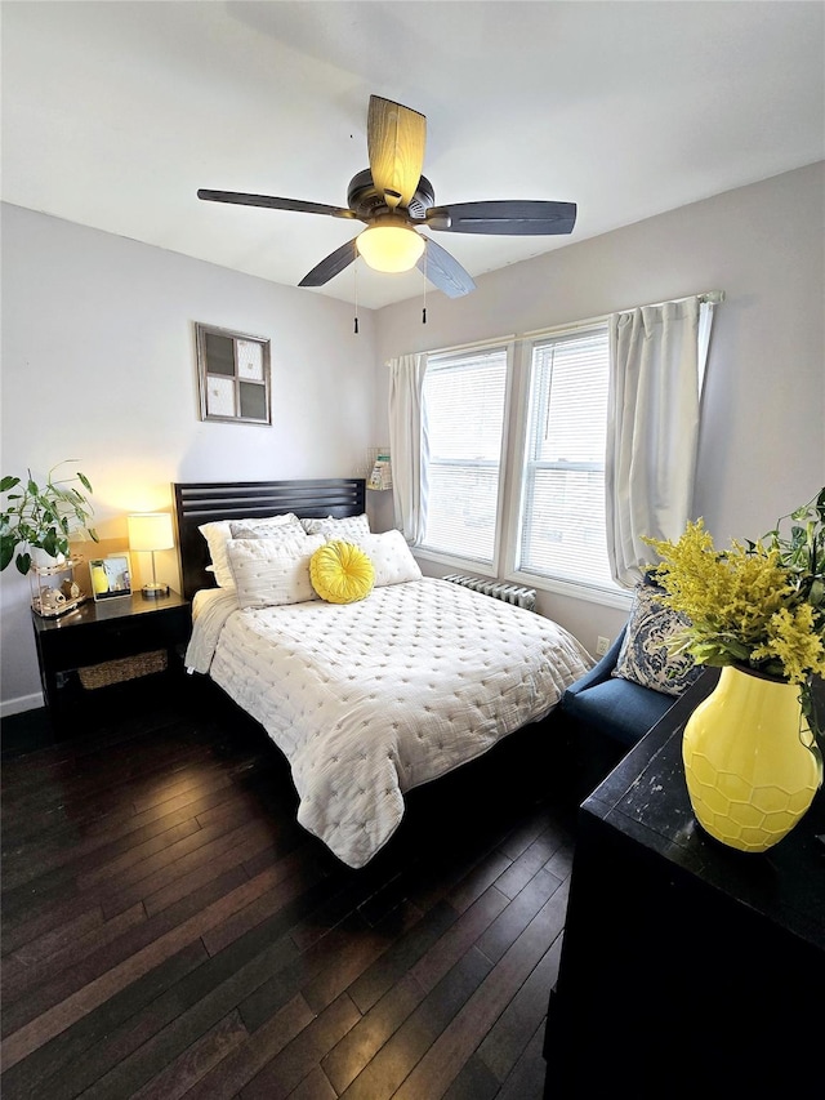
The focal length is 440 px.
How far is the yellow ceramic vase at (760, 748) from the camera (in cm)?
70.9
